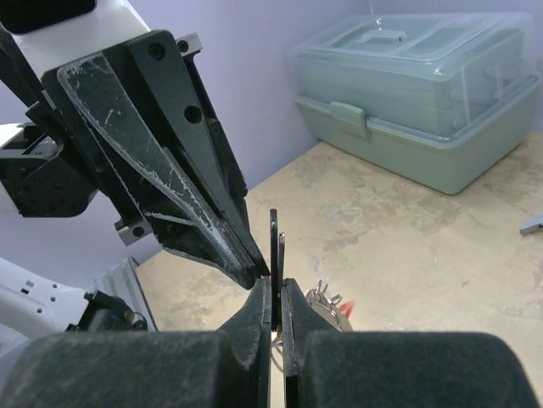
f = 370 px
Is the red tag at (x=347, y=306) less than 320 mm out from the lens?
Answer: no
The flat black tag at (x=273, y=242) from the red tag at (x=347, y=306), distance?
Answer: 398 mm
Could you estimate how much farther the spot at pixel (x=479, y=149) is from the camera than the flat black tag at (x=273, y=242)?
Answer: 406 mm
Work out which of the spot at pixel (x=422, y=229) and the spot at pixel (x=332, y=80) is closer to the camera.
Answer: the spot at pixel (x=422, y=229)
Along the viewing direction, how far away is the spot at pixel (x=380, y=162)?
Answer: 682 mm
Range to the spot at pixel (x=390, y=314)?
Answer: 463 mm
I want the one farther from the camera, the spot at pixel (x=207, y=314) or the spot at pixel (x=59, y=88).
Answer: the spot at pixel (x=207, y=314)
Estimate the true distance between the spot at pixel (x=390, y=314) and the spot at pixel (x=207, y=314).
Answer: 282 mm
